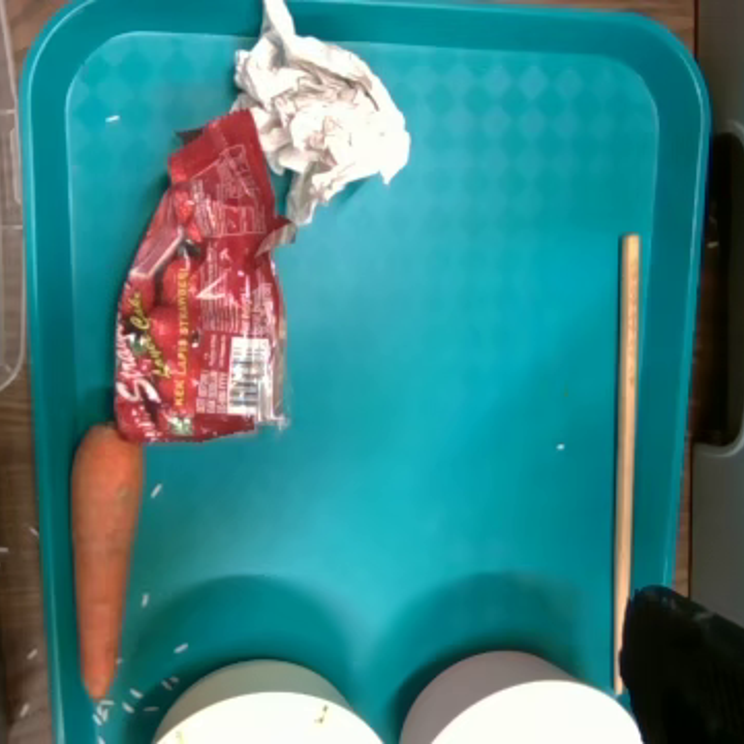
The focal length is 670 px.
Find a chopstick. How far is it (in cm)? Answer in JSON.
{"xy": [627, 373], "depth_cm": 33.2}
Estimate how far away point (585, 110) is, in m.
0.31
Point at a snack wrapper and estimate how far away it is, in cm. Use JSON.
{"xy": [201, 319], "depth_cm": 28.0}
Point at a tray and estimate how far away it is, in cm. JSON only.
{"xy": [370, 544], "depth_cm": 32.7}
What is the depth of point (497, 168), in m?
0.31
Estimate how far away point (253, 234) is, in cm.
27.5
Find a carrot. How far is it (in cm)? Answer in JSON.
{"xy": [108, 457], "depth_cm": 27.7}
